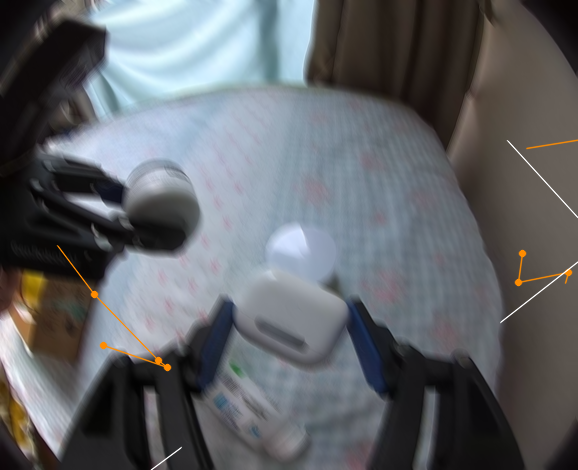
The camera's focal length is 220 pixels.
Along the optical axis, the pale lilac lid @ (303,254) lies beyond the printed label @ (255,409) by 2.6 inches.
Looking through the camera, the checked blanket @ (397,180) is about 12.0 inches away.
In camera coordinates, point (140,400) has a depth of 2.0 inches.
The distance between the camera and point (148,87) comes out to 26.8 inches.
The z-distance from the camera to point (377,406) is 6.5 inches.
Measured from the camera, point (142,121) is 18.1 inches away.
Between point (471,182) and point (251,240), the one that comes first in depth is point (251,240).
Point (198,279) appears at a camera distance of 9.6 inches.
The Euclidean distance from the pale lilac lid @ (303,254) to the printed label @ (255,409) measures 5.7 inches.
